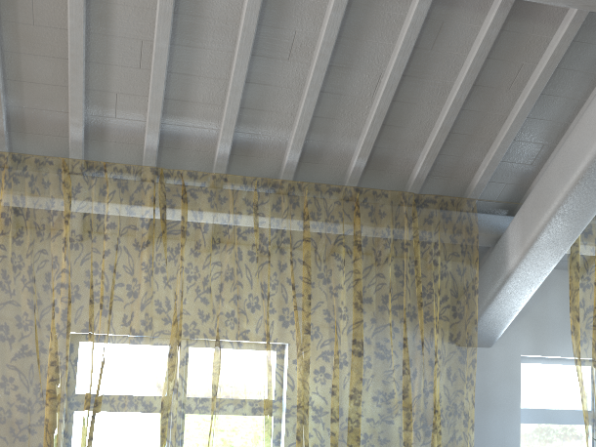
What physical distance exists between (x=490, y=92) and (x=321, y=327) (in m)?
6.38

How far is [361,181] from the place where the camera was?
225 inches

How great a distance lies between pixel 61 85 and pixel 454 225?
289 inches

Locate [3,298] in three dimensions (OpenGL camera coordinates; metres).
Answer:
(-3.67, -0.94, -11.03)

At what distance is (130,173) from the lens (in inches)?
448

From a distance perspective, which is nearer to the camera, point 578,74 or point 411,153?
point 578,74

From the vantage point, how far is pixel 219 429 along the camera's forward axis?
10.6 meters

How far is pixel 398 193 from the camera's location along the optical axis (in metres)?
11.5

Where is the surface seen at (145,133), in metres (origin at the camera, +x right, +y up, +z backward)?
(-0.90, 0.53, -5.26)

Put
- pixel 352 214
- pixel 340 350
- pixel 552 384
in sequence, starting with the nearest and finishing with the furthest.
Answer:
pixel 552 384 → pixel 340 350 → pixel 352 214

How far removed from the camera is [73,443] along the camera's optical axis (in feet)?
34.4

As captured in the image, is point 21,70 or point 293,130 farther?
point 293,130

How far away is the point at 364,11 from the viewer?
15.1 feet

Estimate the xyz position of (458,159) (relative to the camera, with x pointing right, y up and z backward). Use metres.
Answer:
(1.04, 0.41, -5.59)

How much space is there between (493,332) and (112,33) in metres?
3.39

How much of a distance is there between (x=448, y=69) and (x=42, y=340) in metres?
7.40

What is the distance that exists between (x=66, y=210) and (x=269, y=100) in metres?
11.0

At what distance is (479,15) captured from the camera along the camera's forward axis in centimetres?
467

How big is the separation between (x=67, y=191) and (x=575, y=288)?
9.56 meters

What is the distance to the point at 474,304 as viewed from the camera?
11215 mm

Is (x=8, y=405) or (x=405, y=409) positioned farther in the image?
(x=405, y=409)

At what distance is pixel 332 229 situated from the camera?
36.6 ft

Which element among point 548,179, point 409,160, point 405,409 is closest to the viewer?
point 548,179
